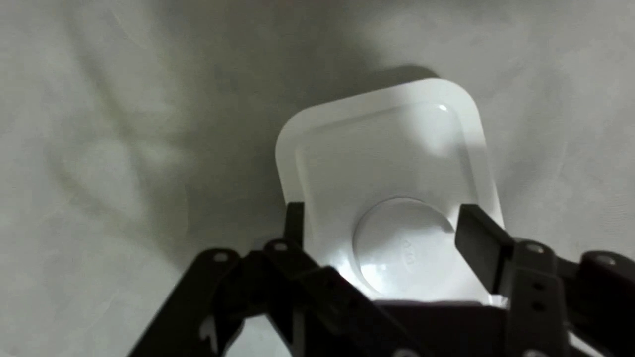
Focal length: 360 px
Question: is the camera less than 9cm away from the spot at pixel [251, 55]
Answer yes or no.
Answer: no

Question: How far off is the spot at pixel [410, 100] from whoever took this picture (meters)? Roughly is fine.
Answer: 0.18m

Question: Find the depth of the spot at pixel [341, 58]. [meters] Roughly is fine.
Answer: 0.21m

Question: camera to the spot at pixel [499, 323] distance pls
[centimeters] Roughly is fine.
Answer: 9cm

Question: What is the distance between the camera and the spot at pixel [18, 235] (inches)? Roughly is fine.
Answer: 8in

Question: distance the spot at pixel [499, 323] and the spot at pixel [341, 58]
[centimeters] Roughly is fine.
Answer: 17cm

